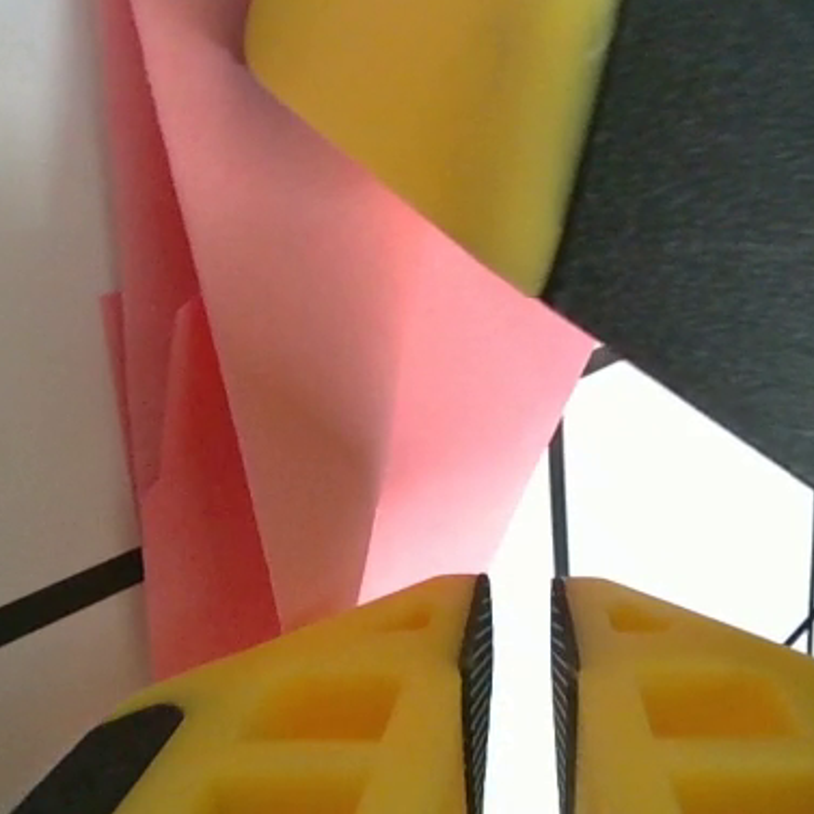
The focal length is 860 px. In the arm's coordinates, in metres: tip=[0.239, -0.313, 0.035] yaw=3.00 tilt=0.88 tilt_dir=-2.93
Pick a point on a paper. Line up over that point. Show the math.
Paper: pixel (400, 385)
Spot straight below the gripper: (375, 543)
Gap right in the image: about 0.004 m
Gap up in the image: about 0.021 m
Image right, in the arm's axes = (cos(yaw), sin(yaw)) = (cos(3.00), sin(3.00)) = (-0.990, 0.141)
Image up, in the arm's axes = (-sin(yaw), cos(yaw)) = (-0.141, -0.990)
Move = gap right * image right + gap up * image up = 0.004 * (-0.990, 0.141) + 0.021 * (-0.141, -0.990) = (-0.007, -0.020) m
Target = tip + move = (0.239, -0.313) + (-0.007, -0.020) = (0.232, -0.333) m
Distance to move = sqrt((-0.007)^2 + (-0.020)^2) = 0.021 m
Lined up to begin with (within 0.02 m)? 0.021 >= 0.02, so no
